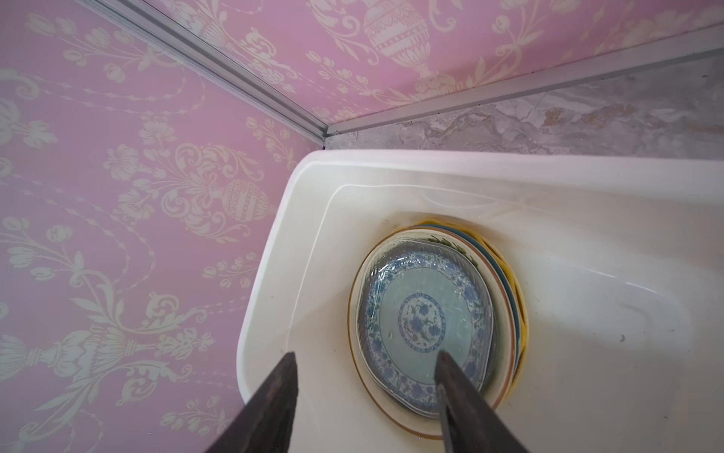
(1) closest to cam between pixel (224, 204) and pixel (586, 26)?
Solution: pixel (586, 26)
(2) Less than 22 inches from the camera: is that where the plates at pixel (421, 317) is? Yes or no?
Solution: yes
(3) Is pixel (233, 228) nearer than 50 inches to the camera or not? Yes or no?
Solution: yes
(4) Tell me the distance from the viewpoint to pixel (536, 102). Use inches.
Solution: roughly 11.5 inches
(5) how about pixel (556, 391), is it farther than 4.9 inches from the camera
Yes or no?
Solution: yes
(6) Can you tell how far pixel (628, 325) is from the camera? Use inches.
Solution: roughly 7.9 inches
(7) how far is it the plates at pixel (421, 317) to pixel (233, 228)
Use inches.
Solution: roughly 16.8 inches
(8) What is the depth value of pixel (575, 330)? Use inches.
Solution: roughly 8.7 inches
